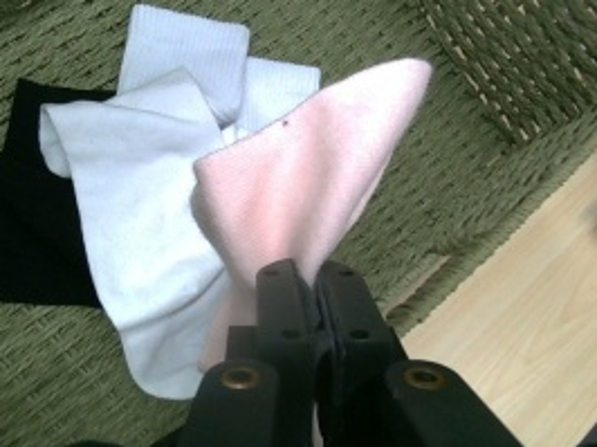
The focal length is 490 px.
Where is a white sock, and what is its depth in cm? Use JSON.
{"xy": [173, 39], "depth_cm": 28.0}
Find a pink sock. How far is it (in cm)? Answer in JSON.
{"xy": [286, 185], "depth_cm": 12.2}
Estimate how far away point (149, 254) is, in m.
0.238
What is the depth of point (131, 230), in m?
0.239
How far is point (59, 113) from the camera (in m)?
0.234
